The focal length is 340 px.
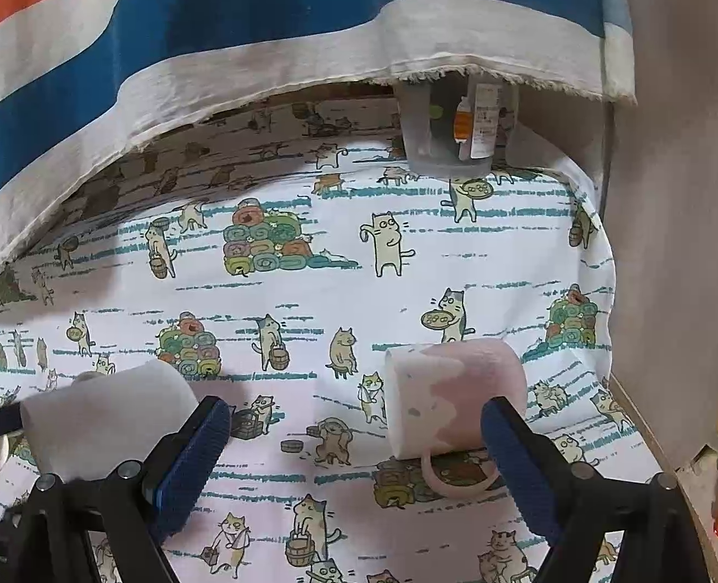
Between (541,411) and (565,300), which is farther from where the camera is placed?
(565,300)

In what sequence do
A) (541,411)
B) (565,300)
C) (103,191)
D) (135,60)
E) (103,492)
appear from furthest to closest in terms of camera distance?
1. (103,191)
2. (565,300)
3. (541,411)
4. (135,60)
5. (103,492)

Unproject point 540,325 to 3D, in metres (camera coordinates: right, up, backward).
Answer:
(0.172, -0.031, -0.287)

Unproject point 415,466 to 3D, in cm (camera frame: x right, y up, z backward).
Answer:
(3.8, -11.8, -20.5)

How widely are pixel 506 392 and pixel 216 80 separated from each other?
27.3 cm

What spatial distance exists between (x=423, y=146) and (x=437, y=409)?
19.0 centimetres

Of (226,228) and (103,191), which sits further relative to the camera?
(103,191)

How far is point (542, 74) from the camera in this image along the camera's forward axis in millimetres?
155

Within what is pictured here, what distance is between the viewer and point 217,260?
0.265 metres

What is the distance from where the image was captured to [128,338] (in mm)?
289

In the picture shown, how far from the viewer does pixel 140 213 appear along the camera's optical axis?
0.263 meters

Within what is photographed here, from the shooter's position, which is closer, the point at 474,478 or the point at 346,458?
the point at 474,478

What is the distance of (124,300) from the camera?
0.278 metres

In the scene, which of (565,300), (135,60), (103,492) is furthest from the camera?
(565,300)

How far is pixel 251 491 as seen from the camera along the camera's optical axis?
189 millimetres

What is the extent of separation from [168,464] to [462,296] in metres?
0.243

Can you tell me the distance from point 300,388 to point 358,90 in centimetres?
33.4

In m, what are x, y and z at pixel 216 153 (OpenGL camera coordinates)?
(-0.164, 0.161, -0.343)

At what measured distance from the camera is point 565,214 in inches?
10.12

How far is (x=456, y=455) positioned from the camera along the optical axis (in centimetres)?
20.8

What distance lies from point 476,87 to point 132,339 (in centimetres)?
38.2

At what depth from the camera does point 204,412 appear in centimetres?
9.4

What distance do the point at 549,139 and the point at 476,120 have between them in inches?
5.58
